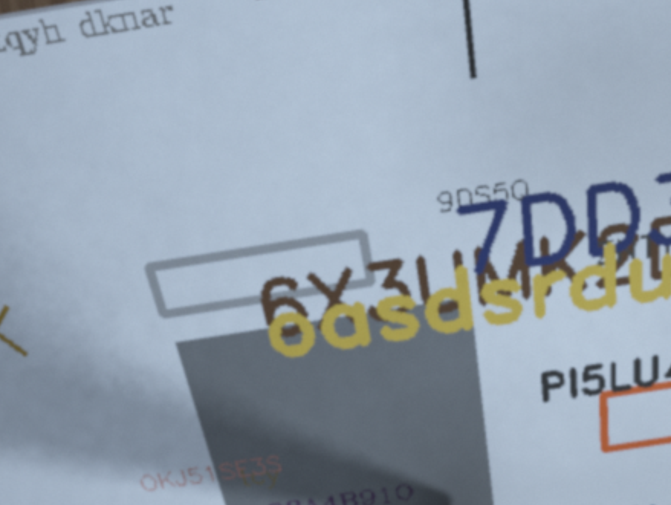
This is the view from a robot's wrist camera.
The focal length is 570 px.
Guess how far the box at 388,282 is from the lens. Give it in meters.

0.106

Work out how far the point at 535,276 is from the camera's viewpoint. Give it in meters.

0.104

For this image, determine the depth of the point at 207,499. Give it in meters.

0.121

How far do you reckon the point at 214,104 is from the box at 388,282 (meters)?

0.043

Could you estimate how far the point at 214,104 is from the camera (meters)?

0.099

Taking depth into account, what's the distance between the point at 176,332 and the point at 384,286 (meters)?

0.041

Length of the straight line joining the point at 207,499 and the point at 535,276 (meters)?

0.083

